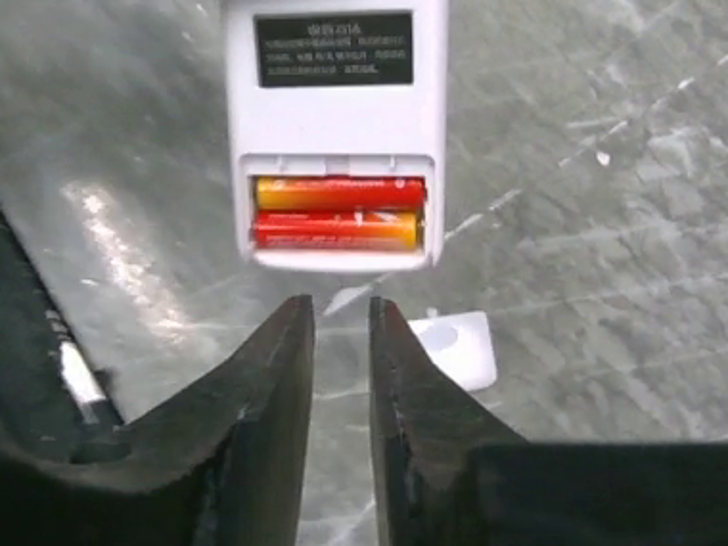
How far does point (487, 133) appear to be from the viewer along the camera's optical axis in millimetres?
358

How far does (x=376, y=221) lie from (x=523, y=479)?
0.161 metres

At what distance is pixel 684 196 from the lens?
358mm

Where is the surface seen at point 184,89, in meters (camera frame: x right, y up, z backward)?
(-0.086, 0.089, -0.358)

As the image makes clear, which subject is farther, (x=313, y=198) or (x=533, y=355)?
(x=533, y=355)

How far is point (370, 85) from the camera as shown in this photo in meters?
0.175

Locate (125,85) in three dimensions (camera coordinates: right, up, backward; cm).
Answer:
(-11.5, 9.1, -35.8)

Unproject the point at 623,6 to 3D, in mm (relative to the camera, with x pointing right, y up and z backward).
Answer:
(128, 132, -363)

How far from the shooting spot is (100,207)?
13.95 inches

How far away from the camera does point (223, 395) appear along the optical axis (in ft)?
0.313

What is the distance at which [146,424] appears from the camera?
0.285ft

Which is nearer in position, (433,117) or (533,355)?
(433,117)

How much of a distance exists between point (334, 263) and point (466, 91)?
0.192 metres

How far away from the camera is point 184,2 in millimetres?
360

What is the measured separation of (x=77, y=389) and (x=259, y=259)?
7.55 inches

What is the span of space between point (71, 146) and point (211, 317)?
10.6cm

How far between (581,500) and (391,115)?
0.152 metres

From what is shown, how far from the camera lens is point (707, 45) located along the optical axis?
36.2cm

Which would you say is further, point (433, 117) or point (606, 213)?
point (606, 213)

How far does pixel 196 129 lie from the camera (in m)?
0.357

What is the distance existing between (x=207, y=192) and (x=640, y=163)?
20.7cm
